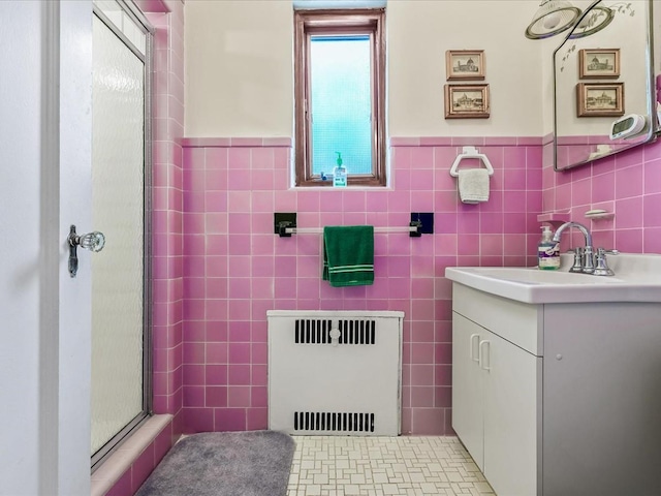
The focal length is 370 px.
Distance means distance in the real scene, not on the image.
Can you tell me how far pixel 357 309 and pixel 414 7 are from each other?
144 centimetres

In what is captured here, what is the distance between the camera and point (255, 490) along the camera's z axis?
4.39 ft

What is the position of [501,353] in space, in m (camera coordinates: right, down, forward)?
(0.53, 0.33, 1.16)

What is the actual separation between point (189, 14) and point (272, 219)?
3.39 feet

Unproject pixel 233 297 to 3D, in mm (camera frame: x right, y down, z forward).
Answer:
(-453, 230, 1758)

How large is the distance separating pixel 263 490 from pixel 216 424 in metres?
0.52

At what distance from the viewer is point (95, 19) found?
1.25 meters

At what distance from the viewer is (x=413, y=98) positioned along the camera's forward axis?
1.76 meters

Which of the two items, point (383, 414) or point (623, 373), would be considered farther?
point (383, 414)

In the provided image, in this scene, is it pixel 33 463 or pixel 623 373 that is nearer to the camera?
pixel 33 463

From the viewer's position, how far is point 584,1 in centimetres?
153

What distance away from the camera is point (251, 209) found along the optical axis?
1.76 meters

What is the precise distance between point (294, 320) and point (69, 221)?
1140 millimetres

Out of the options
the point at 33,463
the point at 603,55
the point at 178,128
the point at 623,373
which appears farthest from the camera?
the point at 178,128

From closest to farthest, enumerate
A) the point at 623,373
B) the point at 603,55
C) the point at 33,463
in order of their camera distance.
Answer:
the point at 33,463
the point at 623,373
the point at 603,55

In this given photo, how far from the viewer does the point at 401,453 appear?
62.7 inches

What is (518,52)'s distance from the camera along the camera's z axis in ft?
5.74

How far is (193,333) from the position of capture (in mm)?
1763

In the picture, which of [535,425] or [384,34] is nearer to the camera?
[535,425]

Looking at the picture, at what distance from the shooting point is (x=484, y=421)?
50.8 inches

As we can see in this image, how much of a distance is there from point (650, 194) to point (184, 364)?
77.1 inches

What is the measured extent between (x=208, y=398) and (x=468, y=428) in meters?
1.15

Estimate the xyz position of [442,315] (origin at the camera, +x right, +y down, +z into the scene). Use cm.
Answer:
(53, 32, 175)
